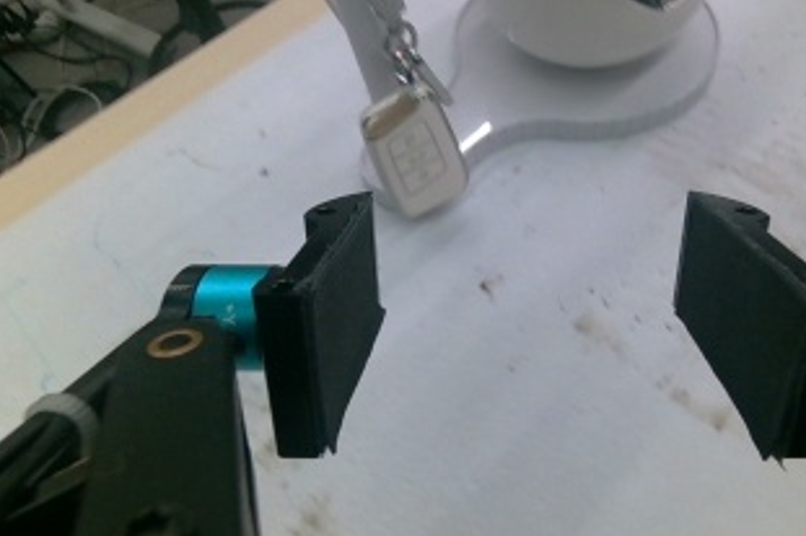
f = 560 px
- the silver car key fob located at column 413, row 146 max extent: 6.0 cm
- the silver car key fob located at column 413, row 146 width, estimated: 4.1 cm
